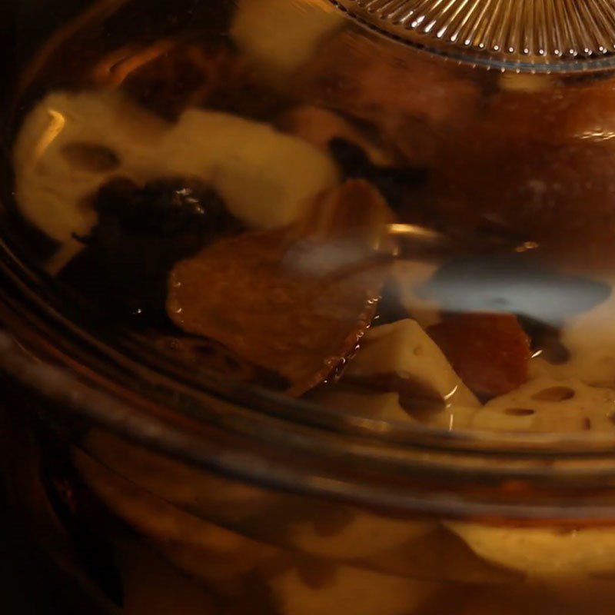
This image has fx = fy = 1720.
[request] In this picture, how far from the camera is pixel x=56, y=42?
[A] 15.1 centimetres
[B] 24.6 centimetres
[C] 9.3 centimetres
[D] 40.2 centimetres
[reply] [D]
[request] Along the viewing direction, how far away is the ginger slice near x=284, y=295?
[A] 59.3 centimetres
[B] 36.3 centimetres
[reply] [B]
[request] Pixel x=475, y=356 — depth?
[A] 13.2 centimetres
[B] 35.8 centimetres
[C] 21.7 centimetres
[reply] [B]
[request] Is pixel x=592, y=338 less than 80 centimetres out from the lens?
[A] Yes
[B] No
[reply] [A]
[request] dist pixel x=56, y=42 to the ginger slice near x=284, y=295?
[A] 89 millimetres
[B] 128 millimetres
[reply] [A]
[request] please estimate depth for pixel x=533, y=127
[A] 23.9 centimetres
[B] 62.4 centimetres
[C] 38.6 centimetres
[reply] [C]
